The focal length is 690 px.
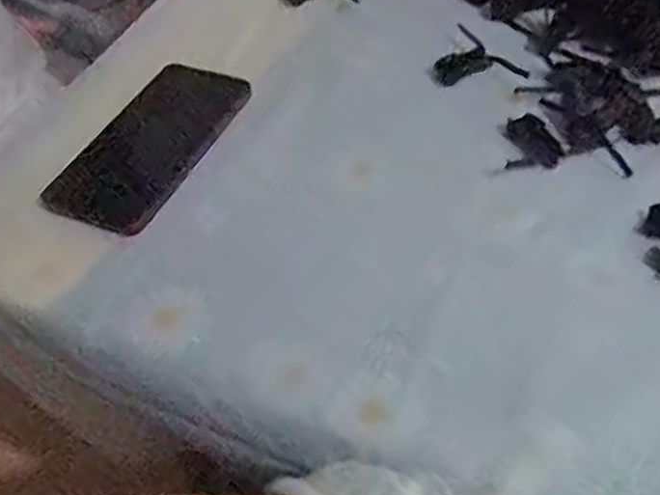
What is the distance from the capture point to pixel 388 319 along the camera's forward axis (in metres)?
0.408

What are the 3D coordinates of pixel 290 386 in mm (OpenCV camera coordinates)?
(-22, 77, 387)

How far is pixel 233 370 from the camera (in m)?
0.396

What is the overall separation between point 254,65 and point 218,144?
96 mm

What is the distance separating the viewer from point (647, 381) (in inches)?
14.92

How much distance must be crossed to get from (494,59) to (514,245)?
0.184 metres

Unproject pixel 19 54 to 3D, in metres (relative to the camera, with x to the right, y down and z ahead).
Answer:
(-0.457, -0.284, 1.023)

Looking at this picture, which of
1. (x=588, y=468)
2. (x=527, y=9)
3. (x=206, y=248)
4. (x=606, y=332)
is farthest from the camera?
(x=527, y=9)

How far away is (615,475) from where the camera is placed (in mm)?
347

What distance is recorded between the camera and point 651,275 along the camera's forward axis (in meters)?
0.423

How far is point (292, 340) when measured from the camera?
15.96 inches

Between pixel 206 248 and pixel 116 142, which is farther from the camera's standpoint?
pixel 116 142

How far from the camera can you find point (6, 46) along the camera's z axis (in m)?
1.000

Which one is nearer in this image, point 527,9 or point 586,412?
point 586,412

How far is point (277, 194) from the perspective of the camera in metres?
0.471

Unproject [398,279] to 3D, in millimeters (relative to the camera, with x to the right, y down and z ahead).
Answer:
(42, 20, 425)

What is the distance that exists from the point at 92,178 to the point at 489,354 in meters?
0.289

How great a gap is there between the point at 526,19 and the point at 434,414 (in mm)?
373

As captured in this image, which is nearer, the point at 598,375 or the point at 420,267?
the point at 598,375

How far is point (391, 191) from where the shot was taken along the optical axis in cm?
47.0

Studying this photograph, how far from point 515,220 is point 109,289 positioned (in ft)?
0.857

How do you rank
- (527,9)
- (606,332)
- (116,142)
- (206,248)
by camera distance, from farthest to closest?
(527,9) → (116,142) → (206,248) → (606,332)

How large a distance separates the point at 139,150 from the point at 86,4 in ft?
3.796
